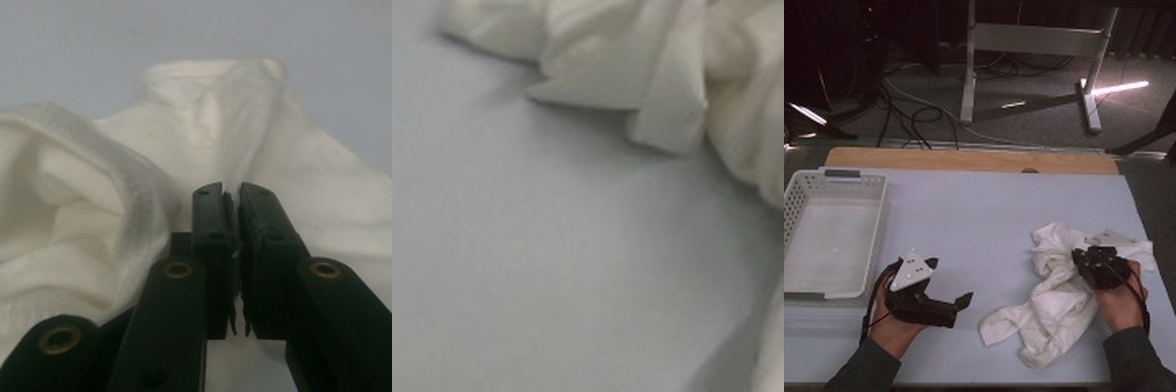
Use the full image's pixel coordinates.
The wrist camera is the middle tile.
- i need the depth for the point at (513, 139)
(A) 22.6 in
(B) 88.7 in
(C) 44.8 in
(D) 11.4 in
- D
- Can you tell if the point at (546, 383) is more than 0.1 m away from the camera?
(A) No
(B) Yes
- B
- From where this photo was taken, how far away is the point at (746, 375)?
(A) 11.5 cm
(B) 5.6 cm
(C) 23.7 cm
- C
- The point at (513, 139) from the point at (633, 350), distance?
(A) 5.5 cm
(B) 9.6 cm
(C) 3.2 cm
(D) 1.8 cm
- B
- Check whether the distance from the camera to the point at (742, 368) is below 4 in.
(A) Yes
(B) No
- B
